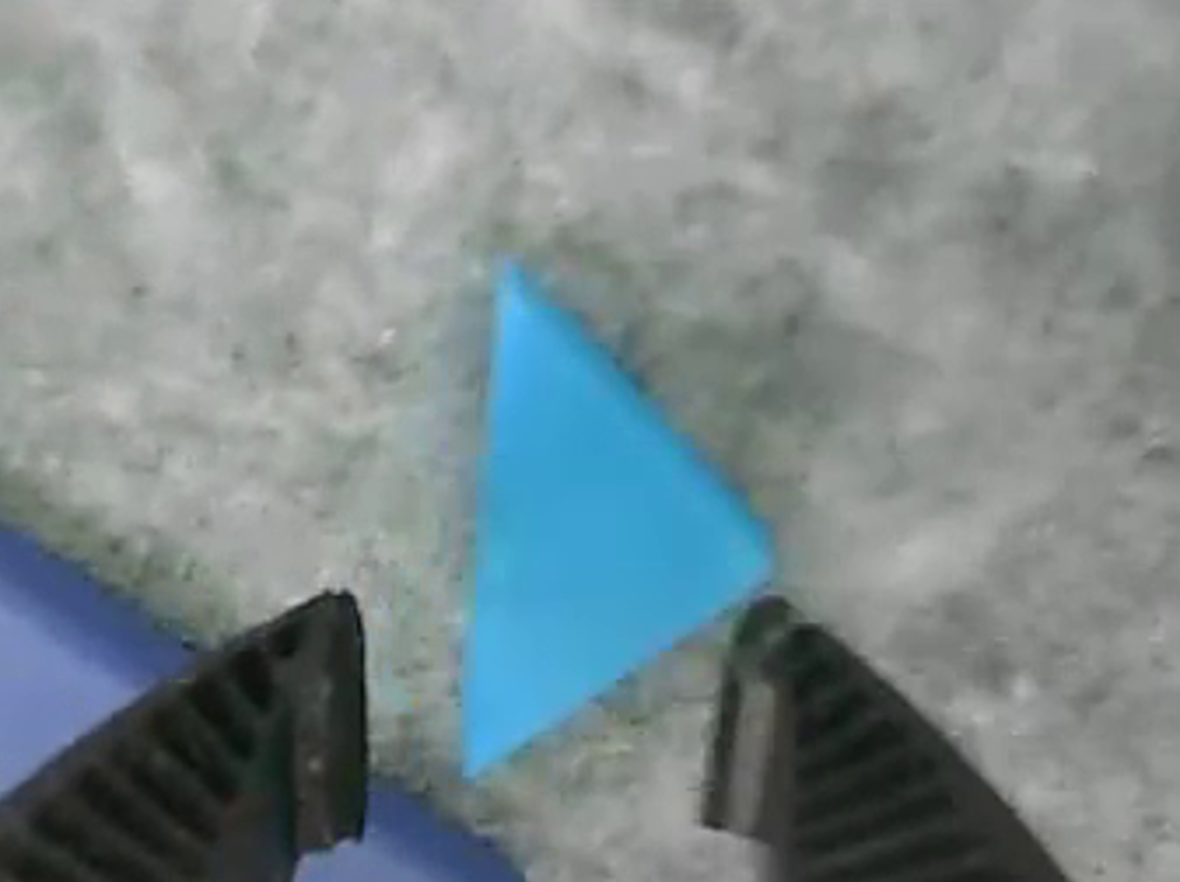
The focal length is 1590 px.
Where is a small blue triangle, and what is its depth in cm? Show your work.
Pixel: (614, 540)
Edges: (480, 517), (769, 542)
Size in pixels = √((769 − 480)² + (542 − 517)²) = 290 px
Physical size ≈ 2.4 cm
Distance = focal length × physical size ÷ size in pixels = 1590 × 2.4 ÷ 290 = 13.2 cm
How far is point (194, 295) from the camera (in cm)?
12.9
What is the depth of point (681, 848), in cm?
15.0
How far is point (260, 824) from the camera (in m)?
0.104
